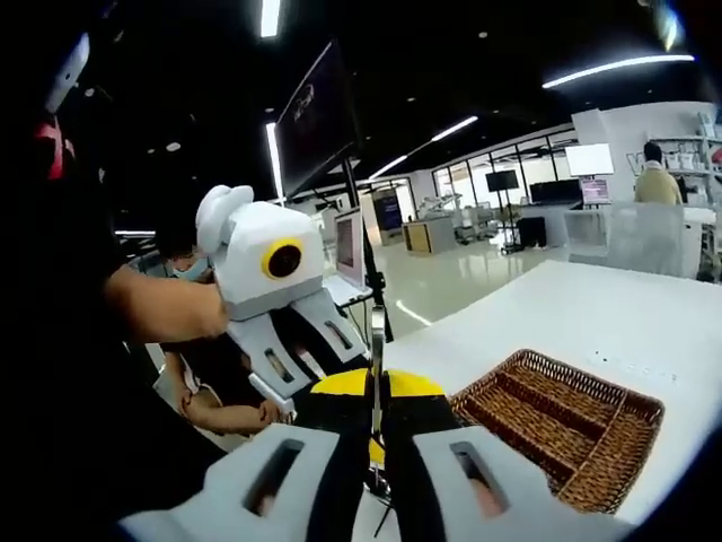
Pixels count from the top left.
In terms of distance to the camera, which is greater: the spot at (274, 393) or the spot at (246, 435)? Answer: spot at (246, 435)
For the spot at (262, 136) and the spot at (264, 364), how much farther from the camera is the first, in mm? Answer: 2828
Check whether the distance from the camera to the spot at (537, 331) is below 800 mm. Answer: yep
i need the depth for the spot at (476, 230)
Use mm. Answer: 5422
Need depth of the spot at (501, 386) from the camera. Use mm. Answer: 360
If you stretched a string from the spot at (476, 230) straight to the spot at (501, 386), how long would it be, in mm? Answer: 5633
